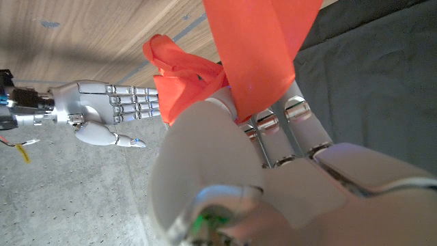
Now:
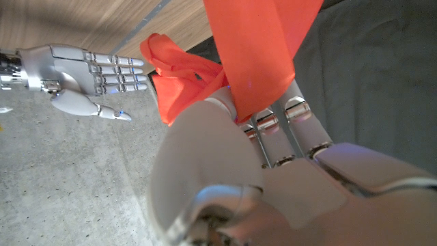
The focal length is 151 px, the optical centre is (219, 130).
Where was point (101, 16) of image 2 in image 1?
[118, 50]
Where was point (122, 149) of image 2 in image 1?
[128, 168]
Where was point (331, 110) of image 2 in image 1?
[339, 134]
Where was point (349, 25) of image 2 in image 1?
[354, 54]
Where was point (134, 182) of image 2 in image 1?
[138, 201]
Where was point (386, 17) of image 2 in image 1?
[391, 48]
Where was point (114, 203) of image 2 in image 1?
[118, 223]
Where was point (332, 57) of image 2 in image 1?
[338, 84]
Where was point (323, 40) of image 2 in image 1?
[329, 67]
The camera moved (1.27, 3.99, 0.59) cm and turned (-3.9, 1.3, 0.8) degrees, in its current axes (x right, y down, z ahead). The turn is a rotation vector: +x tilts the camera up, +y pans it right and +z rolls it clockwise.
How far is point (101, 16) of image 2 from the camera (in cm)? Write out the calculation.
In image 1: (118, 50)
Lens distortion: small, but non-square pixels can throw off triangulation
Estimated depth ≈ 34.7 cm
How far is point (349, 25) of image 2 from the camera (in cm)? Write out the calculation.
In image 1: (354, 54)
Lens distortion: small, but non-square pixels can throw off triangulation
Estimated depth ≈ 47.6 cm
